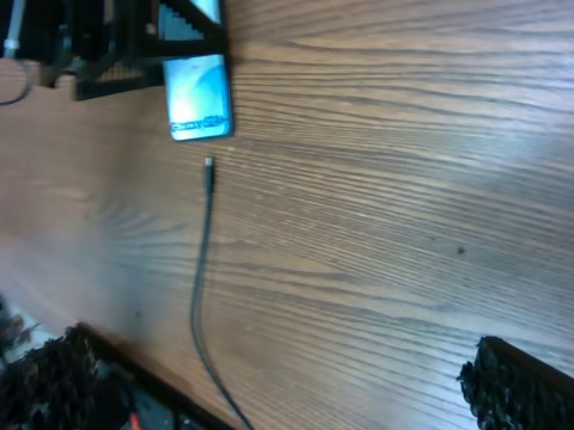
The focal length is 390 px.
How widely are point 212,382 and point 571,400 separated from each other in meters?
0.388

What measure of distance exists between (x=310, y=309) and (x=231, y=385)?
0.467ft

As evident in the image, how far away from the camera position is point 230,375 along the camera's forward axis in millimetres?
385

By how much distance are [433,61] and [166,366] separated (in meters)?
0.415

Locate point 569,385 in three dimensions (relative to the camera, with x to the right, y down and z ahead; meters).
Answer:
(0.050, 0.030, 0.068)

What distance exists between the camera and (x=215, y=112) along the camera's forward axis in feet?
1.050

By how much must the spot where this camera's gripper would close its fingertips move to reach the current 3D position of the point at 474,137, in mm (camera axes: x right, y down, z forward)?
(106, -78, 124)

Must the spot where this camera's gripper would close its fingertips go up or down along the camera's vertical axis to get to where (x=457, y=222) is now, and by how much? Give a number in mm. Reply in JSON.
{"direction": "up", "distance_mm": 30}

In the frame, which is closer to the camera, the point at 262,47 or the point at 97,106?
the point at 262,47

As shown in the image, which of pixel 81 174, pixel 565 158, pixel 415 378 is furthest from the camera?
pixel 81 174

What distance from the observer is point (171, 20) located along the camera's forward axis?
257mm

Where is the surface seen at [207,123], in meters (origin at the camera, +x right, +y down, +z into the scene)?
(-0.067, -0.077, 0.327)

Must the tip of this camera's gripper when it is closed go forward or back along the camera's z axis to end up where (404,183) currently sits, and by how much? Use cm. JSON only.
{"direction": "forward", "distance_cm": 15.3}

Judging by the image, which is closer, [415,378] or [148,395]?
[415,378]

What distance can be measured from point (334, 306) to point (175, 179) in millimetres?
198

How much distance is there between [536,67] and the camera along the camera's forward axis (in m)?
0.196

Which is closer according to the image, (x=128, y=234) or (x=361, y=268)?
(x=361, y=268)

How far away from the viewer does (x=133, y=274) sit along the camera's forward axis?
1.495ft

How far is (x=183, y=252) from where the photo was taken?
393 mm

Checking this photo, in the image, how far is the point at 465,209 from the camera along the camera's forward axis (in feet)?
0.750

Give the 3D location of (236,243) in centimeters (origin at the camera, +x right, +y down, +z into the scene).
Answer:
(-4.5, 2.5, 34.6)

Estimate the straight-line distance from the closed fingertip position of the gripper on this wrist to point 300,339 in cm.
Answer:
23.9

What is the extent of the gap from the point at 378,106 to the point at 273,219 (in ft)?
0.399

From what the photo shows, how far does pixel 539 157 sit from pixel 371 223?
0.106 m

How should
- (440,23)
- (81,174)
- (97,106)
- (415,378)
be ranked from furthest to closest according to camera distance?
1. (81,174)
2. (97,106)
3. (415,378)
4. (440,23)

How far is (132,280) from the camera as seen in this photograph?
0.460m

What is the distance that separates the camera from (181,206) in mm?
382
